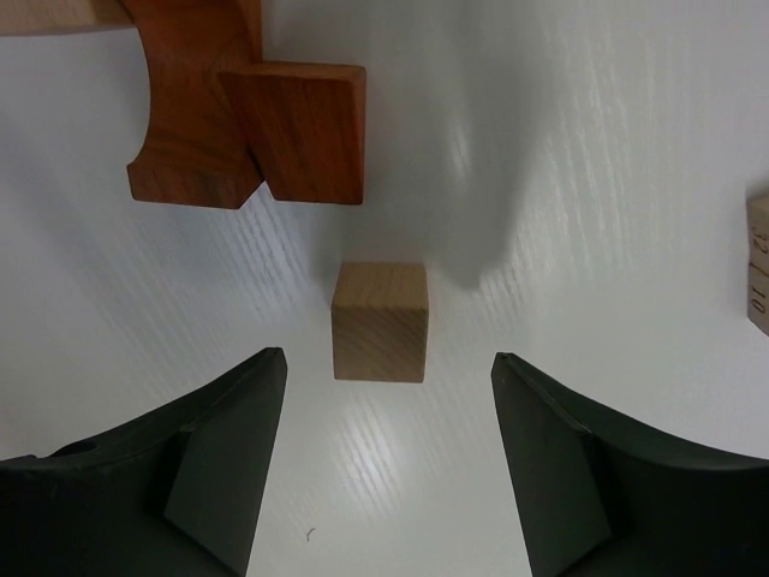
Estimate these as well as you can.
[request] For someone facing the camera, would it be right to tell them the pale tan cube located at (381,321) is on their left compared to the reddish-orange arch block located at (186,114)?
[reply] Yes
[request] To tow the reddish-orange arch block located at (186,114) toward the nearer side edge of the picture, do you pull it right?
[reply] No
